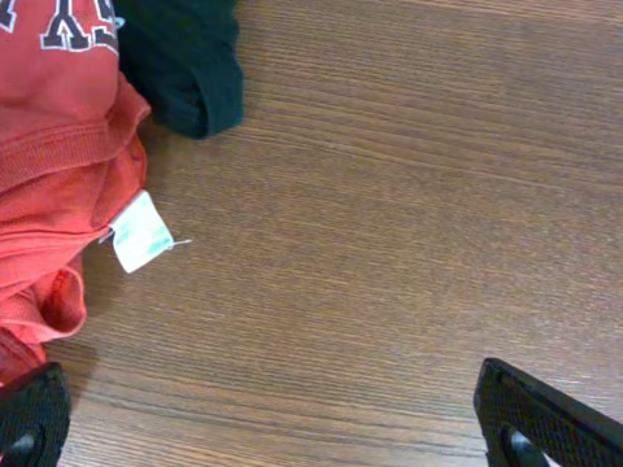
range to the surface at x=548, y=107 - 25.9 cm
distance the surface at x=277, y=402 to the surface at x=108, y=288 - 11.5 cm
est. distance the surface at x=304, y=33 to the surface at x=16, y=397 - 24.8 cm
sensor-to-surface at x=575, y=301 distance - 24.3 cm
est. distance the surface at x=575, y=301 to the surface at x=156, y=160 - 25.1 cm
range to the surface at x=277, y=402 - 22.8 cm
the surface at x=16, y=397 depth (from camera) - 7.2 cm
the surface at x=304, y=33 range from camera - 26.0 cm
